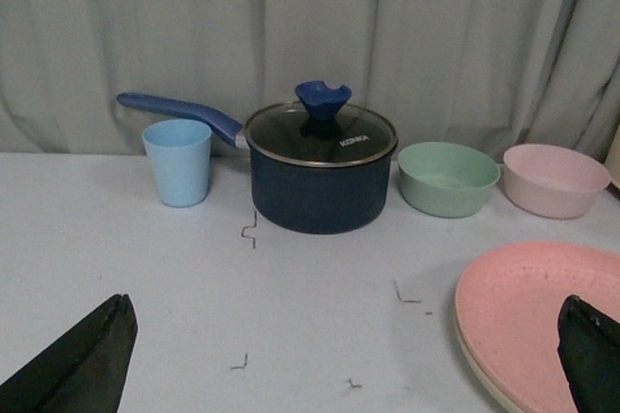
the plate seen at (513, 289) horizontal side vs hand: Right
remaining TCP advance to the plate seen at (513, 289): 283 millimetres
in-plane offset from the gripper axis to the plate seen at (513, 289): 195 millimetres to the right; 243 millimetres down
